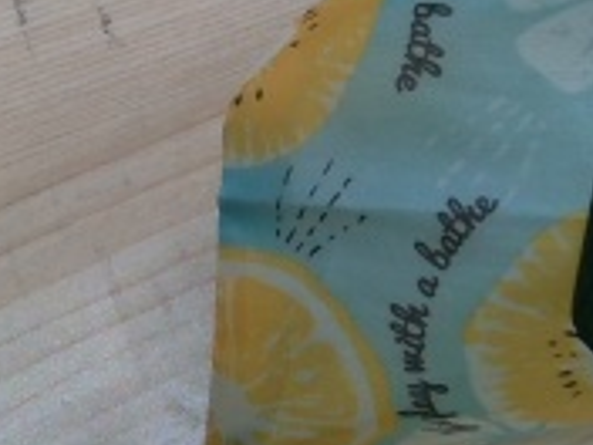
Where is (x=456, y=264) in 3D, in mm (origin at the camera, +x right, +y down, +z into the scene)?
(22, 6, 109)

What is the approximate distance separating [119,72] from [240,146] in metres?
0.077

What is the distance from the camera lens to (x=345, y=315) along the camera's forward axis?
11.5cm

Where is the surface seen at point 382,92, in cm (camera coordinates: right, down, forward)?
(1.2, -1.8, 10.5)

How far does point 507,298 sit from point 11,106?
0.124m

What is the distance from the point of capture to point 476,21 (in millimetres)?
102

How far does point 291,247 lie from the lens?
114 millimetres

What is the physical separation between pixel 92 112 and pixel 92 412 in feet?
0.234

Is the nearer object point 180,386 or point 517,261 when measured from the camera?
point 517,261

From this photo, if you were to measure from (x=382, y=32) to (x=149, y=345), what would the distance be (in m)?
0.079

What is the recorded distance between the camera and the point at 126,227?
158 millimetres

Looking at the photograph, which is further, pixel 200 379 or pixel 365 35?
pixel 200 379

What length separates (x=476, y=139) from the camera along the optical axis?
10.5cm

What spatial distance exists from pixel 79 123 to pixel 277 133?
7.8 centimetres

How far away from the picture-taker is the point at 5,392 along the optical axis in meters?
0.142

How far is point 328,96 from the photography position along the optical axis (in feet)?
0.353

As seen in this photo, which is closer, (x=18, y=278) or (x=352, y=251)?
(x=352, y=251)

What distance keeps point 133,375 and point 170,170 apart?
1.87 inches

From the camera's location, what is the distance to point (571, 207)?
0.093 metres

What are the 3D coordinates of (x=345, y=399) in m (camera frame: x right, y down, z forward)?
(0.007, 0.027, 0.119)

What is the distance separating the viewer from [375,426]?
0.123 meters
